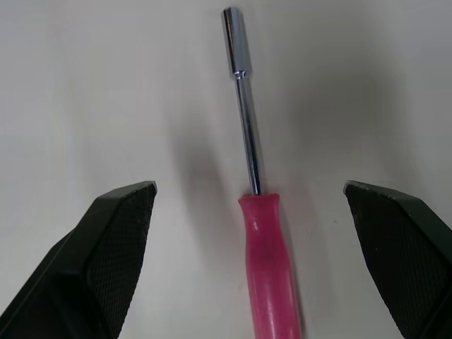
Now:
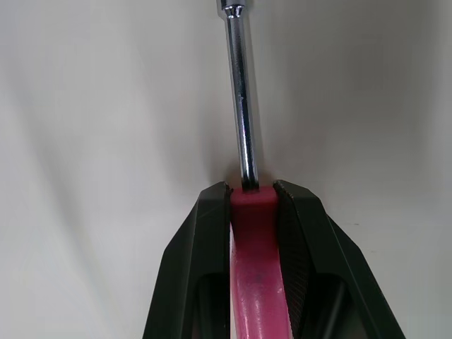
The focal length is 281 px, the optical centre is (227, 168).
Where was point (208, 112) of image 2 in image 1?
[219, 137]
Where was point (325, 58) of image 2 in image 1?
[297, 99]
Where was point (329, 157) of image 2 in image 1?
[307, 166]
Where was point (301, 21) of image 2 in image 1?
[279, 77]
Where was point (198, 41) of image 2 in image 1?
[212, 91]
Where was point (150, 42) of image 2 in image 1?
[181, 93]
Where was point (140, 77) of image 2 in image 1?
[173, 114]
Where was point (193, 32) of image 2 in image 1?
[209, 86]
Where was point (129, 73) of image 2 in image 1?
[166, 112]
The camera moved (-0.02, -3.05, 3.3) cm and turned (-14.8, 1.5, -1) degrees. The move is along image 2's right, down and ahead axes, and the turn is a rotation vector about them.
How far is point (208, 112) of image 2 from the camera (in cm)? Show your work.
In image 1: (219, 137)
Lens distortion: small
Without the rotation = (219, 137) rotated by (14.8, -1.5, 1) degrees = (212, 59)
Shift in y = 59 − 112 = -53 px
Pixels from centre = 59 − 168 = -109 px
Depth = (focal length × move down − pixels from centre × move ahead) / shift = (281 × (-3.05) − (-109) × 3.3) / (-53) = (-857.05 − (-359.7)) / (-53) = -497.35 / (-53) = 9.4 cm
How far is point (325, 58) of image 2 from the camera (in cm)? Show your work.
In image 1: (297, 99)
Lens distortion: small
Without the rotation = (297, 99) rotated by (14.8, -1.5, 1) degrees = (298, 17)
Shift in y = 17 − 58 = -41 px
Pixels from centre = 17 − 168 = -151 px
Depth = (focal length × move down − pixels from centre × move ahead) / shift = (281 × (-3.05) − (-151) × 3.3) / (-41) = (-857.05 − (-498.3)) / (-41) = -358.75 / (-41) = 8.8 cm
